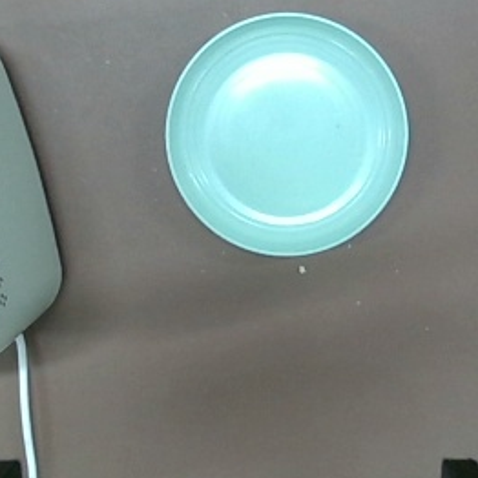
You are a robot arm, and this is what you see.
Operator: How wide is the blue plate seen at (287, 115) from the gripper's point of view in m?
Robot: 0.198 metres
